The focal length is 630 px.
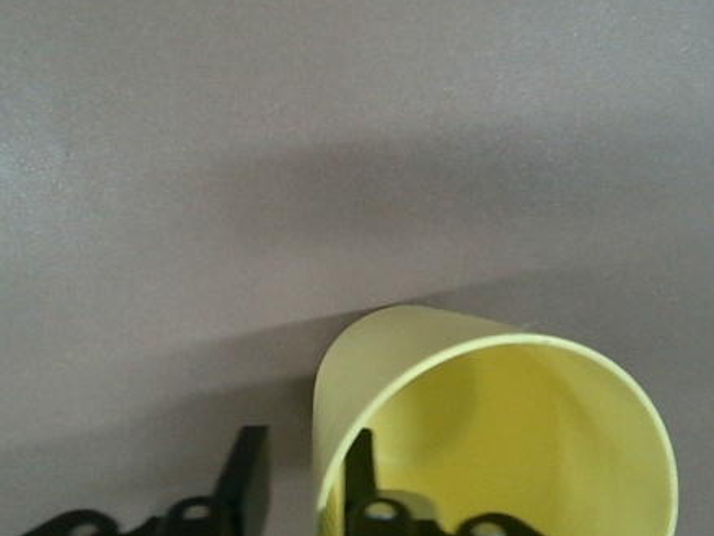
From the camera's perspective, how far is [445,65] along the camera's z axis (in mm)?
192

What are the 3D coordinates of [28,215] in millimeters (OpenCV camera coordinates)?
(-94, -15, 177)

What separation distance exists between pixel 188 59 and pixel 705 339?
0.20 m

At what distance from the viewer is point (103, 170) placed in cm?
17.9

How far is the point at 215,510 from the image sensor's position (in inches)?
4.76

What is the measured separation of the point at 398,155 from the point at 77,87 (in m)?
0.10

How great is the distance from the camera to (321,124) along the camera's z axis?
18.8cm

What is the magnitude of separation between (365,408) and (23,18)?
5.63 inches

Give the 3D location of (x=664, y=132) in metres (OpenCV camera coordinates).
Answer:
(0.101, -0.045, 0.208)

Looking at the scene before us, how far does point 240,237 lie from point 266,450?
6.3 cm

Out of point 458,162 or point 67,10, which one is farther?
point 458,162

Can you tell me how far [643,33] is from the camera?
0.663ft

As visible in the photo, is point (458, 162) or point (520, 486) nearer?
point (520, 486)

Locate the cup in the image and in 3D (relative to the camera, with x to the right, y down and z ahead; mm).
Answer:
(502, 440), at (43, 51, 189)

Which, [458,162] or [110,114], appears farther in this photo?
[458,162]

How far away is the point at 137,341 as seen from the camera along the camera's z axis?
18.8 centimetres

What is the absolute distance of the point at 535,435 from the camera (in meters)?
0.18

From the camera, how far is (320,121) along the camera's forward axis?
188mm
